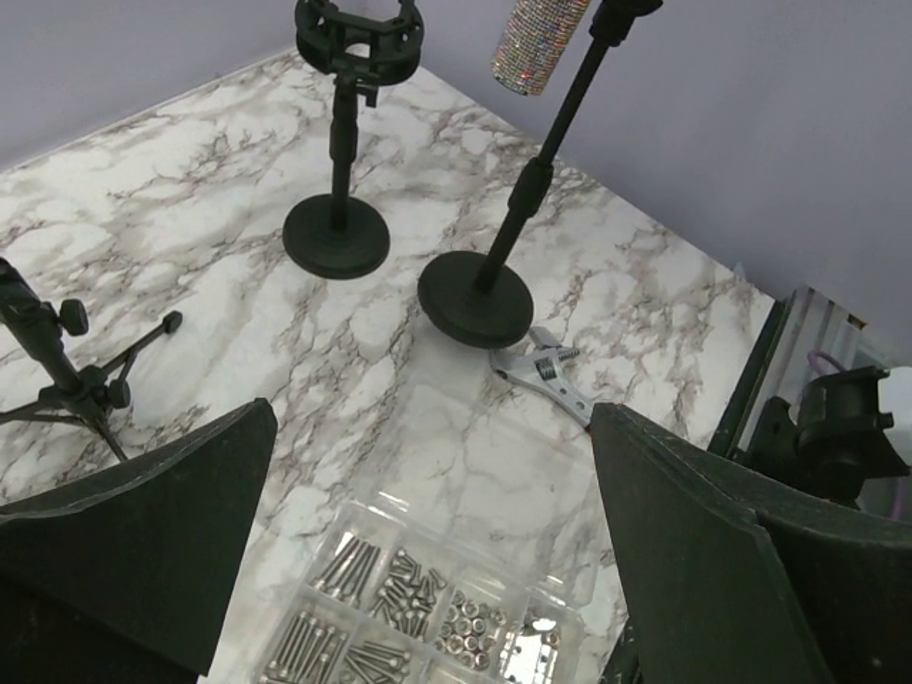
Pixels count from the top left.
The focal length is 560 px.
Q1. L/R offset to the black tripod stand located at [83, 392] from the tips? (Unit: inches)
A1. Left: 9.8 in.

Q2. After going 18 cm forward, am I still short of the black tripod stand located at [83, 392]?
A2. No.

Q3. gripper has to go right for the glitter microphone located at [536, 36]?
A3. Yes.

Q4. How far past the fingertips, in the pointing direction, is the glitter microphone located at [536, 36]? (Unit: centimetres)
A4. About 27.2 cm.

